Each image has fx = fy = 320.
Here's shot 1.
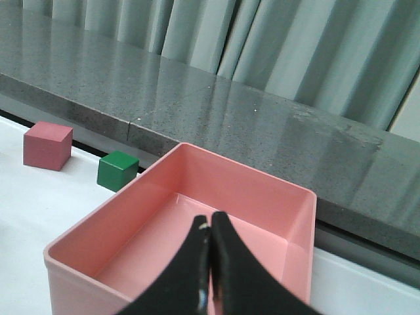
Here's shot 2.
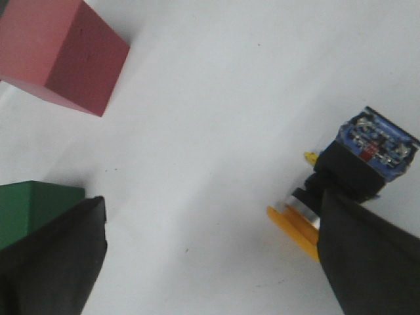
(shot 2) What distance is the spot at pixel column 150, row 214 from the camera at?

22.1 centimetres

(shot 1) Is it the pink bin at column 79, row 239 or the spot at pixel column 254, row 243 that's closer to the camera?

the pink bin at column 79, row 239

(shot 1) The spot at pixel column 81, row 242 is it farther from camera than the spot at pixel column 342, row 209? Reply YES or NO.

NO

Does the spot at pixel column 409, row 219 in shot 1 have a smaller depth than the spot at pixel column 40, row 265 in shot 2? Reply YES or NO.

NO

